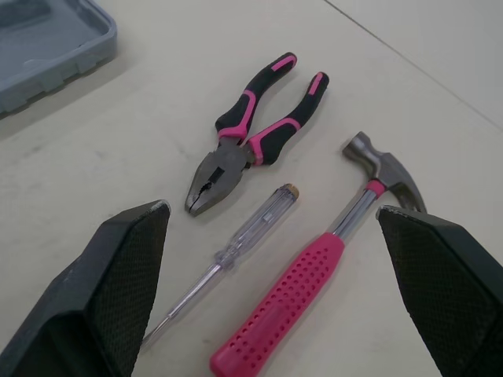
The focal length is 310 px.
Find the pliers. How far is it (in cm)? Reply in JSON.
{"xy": [218, 173], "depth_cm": 19.3}
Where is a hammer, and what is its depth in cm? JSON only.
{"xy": [241, 357], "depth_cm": 15.4}
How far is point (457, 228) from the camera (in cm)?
7.2
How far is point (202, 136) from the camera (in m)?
0.219
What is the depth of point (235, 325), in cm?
17.4
